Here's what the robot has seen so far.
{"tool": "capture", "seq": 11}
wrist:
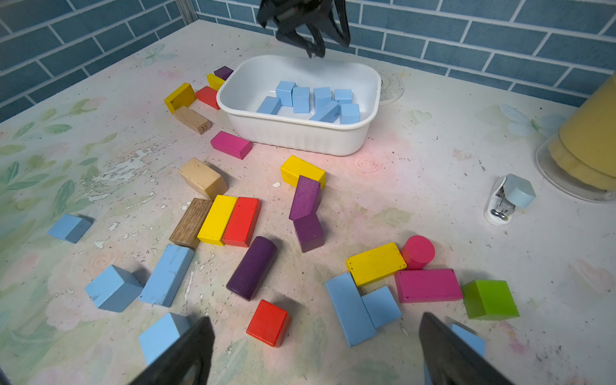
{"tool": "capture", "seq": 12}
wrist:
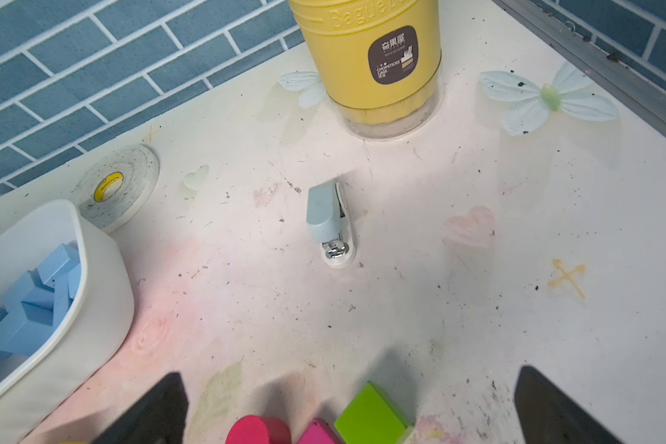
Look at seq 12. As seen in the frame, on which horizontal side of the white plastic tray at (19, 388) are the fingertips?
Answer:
right
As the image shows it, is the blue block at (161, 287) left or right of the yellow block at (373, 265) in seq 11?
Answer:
left
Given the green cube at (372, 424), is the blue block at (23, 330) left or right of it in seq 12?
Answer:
left
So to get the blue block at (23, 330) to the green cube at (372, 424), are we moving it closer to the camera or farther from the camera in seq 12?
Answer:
closer
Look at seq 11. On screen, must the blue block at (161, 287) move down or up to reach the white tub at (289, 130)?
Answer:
up
